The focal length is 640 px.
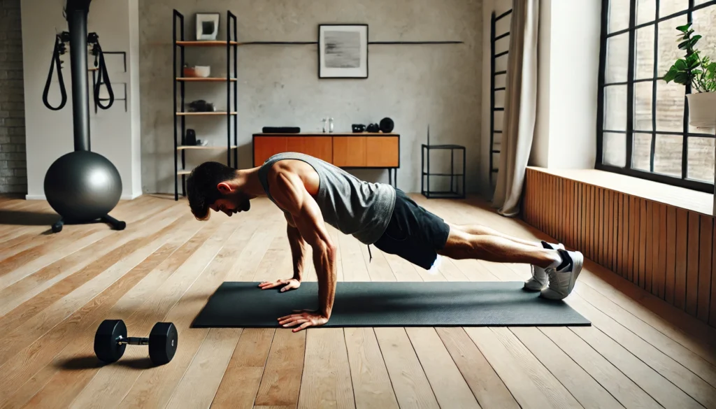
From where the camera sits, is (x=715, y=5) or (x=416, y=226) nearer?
(x=416, y=226)

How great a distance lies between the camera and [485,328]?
2697 millimetres

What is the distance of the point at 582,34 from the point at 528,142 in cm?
100

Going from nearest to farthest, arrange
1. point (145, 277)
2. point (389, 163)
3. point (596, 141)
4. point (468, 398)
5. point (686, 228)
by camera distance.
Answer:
point (468, 398)
point (686, 228)
point (145, 277)
point (596, 141)
point (389, 163)

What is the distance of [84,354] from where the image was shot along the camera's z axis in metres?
2.39

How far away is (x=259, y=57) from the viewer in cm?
737

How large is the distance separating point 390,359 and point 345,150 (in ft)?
15.7

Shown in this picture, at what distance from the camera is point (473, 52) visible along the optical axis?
24.3 feet

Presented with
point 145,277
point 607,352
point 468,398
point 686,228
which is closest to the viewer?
point 468,398

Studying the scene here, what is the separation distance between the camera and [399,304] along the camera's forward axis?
3.02m

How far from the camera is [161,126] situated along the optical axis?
743cm

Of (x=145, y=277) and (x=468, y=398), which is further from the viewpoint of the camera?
(x=145, y=277)

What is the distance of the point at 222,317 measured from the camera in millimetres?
2807

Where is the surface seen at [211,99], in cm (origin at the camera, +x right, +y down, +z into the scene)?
(-170, -122, 741)

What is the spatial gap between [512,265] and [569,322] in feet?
3.84

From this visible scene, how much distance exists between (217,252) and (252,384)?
88.6 inches

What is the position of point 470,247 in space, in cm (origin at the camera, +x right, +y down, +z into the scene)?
(50, 19, 280)

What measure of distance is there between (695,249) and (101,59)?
5.06 meters

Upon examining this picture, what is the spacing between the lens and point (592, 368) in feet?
7.41

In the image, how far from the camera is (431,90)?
7.45 m

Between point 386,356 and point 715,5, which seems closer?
point 386,356

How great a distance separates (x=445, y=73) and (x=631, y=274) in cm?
438

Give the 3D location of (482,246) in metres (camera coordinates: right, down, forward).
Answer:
(0.55, 0.19, 2.81)
